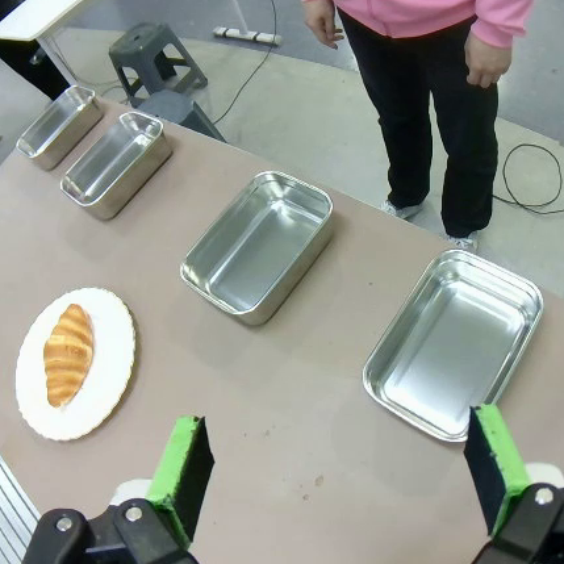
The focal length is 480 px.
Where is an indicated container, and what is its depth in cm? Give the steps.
Pixel: (446, 358)
Endpoints: (407, 421), (500, 266)
Apparent size = sqrt((500 - 407)^2 + (421 - 266)^2) = 181 px
Actual size ≈ 19.1 cm
Depth = focal length * actual size / apparent size = 480 * 19.1 / 181 = 50.7 cm
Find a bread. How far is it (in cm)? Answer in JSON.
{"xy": [69, 347], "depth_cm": 57.6}
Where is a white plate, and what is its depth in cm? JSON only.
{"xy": [69, 421], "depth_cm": 55.9}
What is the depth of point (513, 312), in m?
0.50
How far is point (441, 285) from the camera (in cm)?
51.9
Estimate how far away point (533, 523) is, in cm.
8.3
